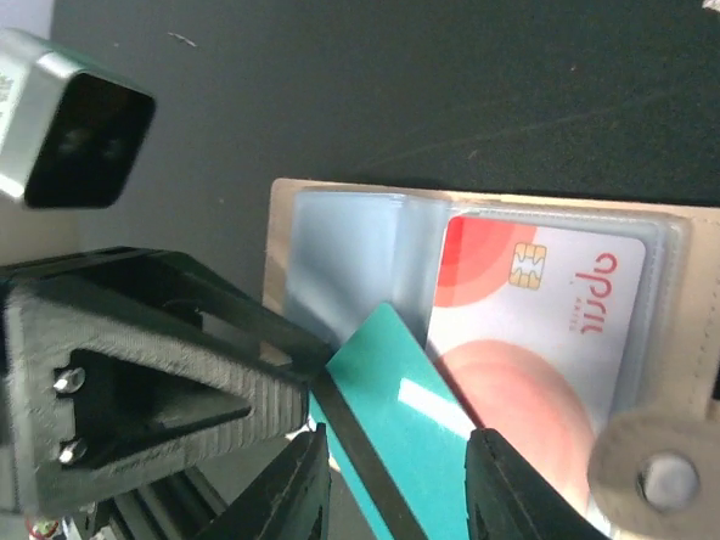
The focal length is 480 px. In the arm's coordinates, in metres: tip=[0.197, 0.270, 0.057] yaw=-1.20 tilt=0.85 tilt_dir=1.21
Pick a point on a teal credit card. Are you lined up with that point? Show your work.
Teal credit card: pixel (415, 423)
Spot straight below the gripper: (500, 420)
Offset right in the image ≈ -0.027 m
Offset up in the image ≈ -0.003 m
Image right, in the arm's axes = (cos(yaw), sin(yaw)) = (cos(-1.20), sin(-1.20)) = (0.362, -0.932)
Image up, in the arm's axes = (-sin(yaw), cos(yaw)) = (0.932, 0.362)
Move = offset right · image right + offset up · image up = -0.027 · (0.362, -0.932) + (-0.003) · (0.932, 0.362) = (-0.013, 0.024) m
Goal = tip + move = (0.197, 0.270) + (-0.013, 0.024) = (0.184, 0.294) m
Distance to move = √((-0.013)² + 0.024²) = 0.027 m
Lined up (within 0.02 m)? 0.027 ≥ 0.02, so no
